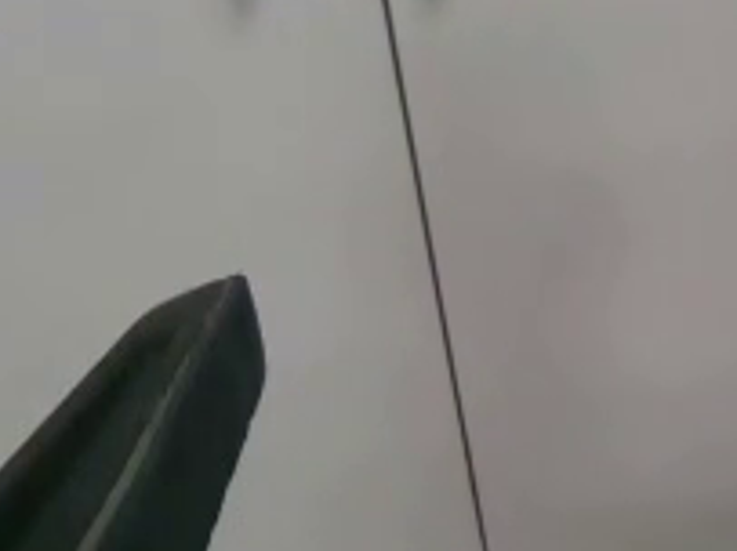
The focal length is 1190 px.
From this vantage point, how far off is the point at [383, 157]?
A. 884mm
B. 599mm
B. 599mm
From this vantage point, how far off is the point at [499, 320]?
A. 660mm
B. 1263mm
A. 660mm
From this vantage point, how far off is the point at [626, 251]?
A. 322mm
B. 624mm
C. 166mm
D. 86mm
B. 624mm
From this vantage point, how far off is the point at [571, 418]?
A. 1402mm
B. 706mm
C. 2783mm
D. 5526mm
B. 706mm
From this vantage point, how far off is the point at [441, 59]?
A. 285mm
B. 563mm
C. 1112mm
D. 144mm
B. 563mm
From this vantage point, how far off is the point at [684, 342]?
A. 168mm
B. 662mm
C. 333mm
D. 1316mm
B. 662mm
